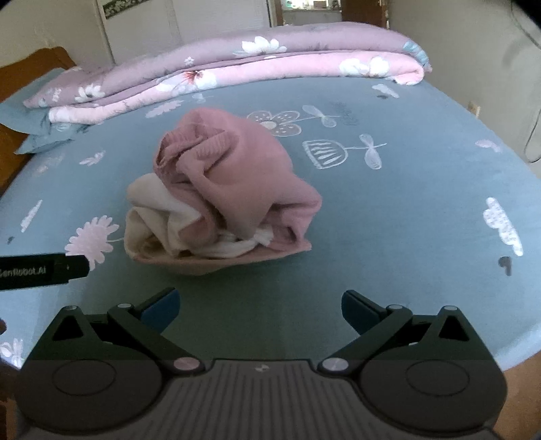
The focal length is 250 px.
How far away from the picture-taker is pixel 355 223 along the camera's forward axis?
13.79 inches

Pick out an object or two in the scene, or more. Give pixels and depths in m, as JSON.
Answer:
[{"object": "crumpled pink-and-white garment", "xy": [223, 200], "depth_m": 0.226}, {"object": "blue flowered bed sheet", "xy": [423, 203], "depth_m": 0.356}, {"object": "folded pink floral quilt", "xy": [237, 68], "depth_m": 0.755}]

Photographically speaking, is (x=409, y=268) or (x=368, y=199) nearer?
(x=409, y=268)

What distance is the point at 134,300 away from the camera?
1.035 feet

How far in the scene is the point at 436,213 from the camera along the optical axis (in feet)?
1.11

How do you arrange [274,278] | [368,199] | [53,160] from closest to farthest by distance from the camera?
[274,278]
[368,199]
[53,160]

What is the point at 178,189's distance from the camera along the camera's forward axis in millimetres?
248

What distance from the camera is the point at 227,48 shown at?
70.5 cm

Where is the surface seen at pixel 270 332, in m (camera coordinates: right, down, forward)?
(0.007, 0.113, 0.273)

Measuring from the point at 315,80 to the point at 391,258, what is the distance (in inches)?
28.44

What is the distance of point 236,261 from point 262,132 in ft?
0.51

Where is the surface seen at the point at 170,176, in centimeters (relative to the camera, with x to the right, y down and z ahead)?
(-9.4, -5.7, 23.7)

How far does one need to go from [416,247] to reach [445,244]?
0.05 metres

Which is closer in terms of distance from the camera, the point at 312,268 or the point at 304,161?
the point at 312,268

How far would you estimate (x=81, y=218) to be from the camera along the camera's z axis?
449 millimetres

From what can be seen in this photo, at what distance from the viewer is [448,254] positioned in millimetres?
293

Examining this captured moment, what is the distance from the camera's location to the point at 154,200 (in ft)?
0.86

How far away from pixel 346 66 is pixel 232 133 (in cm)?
76.1
